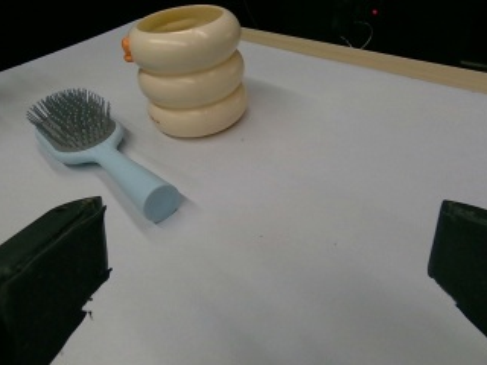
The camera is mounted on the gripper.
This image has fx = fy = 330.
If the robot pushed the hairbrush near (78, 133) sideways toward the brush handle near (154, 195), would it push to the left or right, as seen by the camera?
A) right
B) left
A)
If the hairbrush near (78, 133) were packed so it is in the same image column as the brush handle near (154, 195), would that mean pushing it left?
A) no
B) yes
A)
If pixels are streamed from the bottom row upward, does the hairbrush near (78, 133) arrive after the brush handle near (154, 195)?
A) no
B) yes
B)
